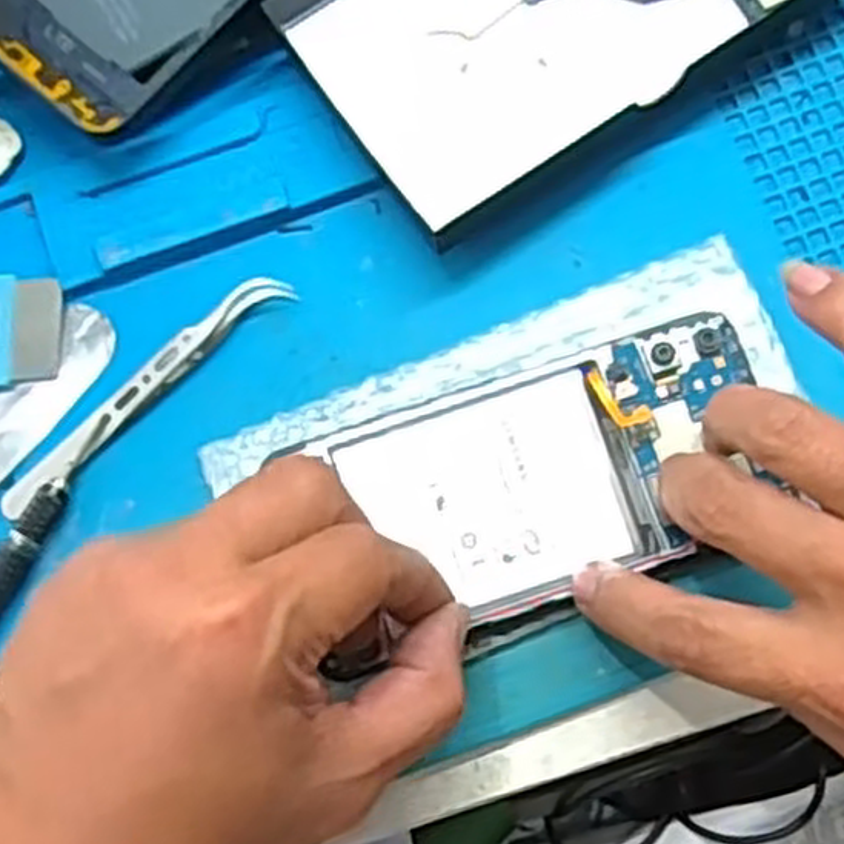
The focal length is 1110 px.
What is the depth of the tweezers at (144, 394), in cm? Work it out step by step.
Opposite edges: (1, 512), (280, 281)
Real size across the view ~ 11.6 cm
Size in the image = sqrt((280 - 1)**2 + (512 - 281)**2) = 362 px
Depth = focal length * real size / size in the image = 1110 * 11.6 / 362 = 35.6 cm
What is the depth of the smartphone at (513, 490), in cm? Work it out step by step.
Opposite edges: (273, 460), (720, 311)
Real size across the view ~ 14.4 cm
Size in the image = sqrt((720 - 273)**2 + (460 - 311)**2) = 471 px
Depth = focal length * real size / size in the image = 1110 * 14.4 / 471 = 33.9 cm
